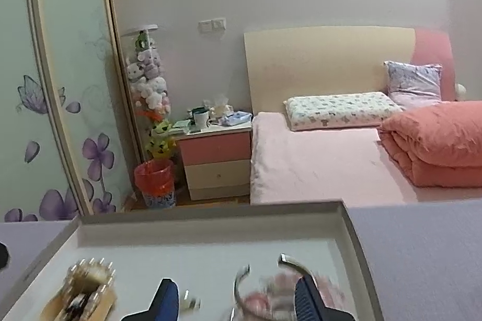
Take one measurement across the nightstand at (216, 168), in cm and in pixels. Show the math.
True size ≈ 46.0 cm
Edge pixels: (212, 125), (220, 197)
Size in pixels = sqrt((220 - 212)^2 + (197 - 125)^2) = 72 px
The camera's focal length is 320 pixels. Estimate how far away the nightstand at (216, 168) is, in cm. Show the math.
Distance = focal length * true size / size in pixels = 320 * 46.0 / 72 = 204.4 cm
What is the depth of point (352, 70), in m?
1.885
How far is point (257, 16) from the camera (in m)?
1.849
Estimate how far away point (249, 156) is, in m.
1.924
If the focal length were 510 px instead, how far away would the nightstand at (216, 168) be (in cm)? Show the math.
Distance = focal length * true size / size in pixels = 510 * 46.0 / 72 = 325.8 cm
